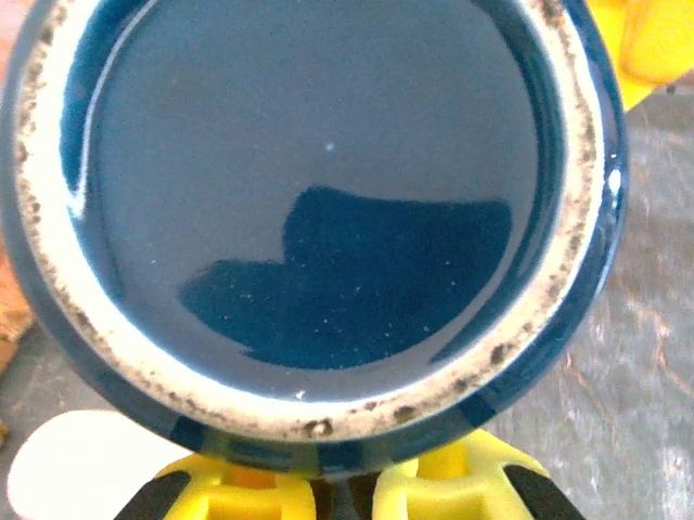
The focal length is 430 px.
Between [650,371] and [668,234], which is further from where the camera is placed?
[668,234]

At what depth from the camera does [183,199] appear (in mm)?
61

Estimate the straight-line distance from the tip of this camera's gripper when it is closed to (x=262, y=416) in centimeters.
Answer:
4.1

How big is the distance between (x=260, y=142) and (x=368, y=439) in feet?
0.14

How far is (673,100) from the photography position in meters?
0.49

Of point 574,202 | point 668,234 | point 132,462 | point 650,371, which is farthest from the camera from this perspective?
point 668,234

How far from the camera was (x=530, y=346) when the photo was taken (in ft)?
0.17

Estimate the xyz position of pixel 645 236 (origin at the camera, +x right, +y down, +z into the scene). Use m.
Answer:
(0.273, -0.022, 0.379)

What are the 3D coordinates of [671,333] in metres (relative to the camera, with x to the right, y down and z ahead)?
(0.252, 0.055, 0.323)

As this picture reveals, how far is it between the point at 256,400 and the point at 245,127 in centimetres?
3.8

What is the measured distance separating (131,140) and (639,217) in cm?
45.3

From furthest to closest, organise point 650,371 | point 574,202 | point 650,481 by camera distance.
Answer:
1. point 650,371
2. point 650,481
3. point 574,202

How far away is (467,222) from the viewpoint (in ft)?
0.19

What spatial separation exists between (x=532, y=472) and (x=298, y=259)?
0.148 ft

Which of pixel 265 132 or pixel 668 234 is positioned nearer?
pixel 265 132

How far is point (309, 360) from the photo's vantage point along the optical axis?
58 millimetres

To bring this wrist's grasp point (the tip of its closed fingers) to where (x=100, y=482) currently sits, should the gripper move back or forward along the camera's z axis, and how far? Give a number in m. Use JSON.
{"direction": "forward", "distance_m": 0.124}

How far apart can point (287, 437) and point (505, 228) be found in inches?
1.59

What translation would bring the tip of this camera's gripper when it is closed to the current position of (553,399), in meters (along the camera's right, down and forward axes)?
(0.152, 0.065, 0.213)

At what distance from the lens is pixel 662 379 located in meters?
0.30

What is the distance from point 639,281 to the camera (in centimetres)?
35.3

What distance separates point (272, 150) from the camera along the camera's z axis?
2.39 inches

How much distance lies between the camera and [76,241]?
0.06 m

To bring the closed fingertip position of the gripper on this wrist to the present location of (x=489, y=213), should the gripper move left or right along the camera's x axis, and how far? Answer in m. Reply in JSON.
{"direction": "right", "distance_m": 0.018}

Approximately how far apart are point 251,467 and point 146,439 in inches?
9.17

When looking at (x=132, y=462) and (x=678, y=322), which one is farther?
(x=678, y=322)

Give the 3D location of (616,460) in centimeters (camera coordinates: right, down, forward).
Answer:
(18.0, 13.1, 27.7)
